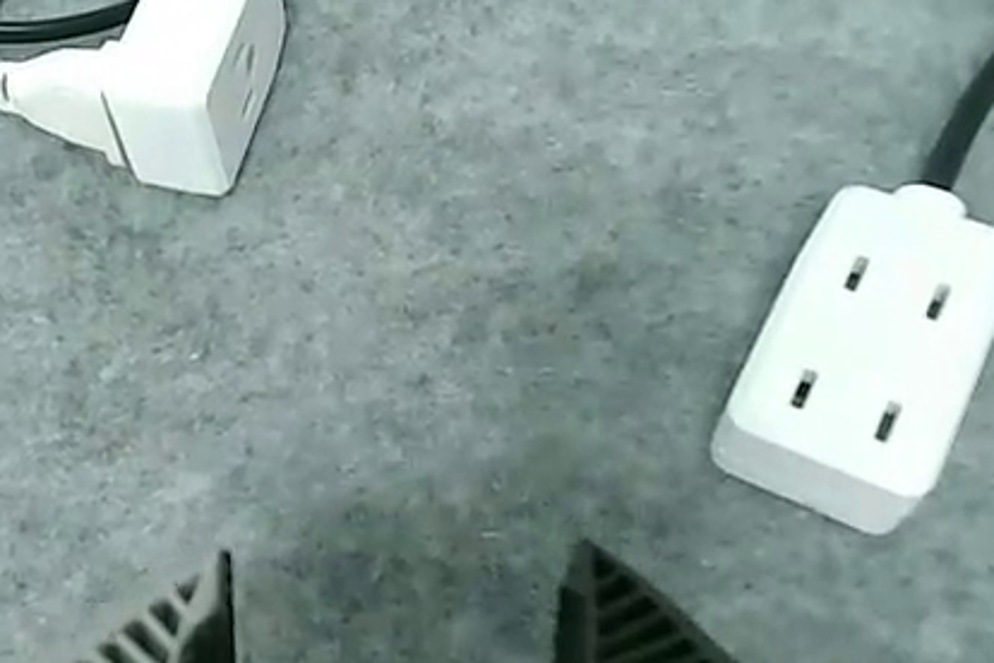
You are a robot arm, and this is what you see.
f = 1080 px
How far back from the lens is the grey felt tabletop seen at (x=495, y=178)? About 21 cm.
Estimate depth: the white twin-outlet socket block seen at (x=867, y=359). About 16 cm.
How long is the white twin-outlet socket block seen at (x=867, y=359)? About 6 cm.
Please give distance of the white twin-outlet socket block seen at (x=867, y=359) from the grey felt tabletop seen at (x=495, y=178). About 8 cm.
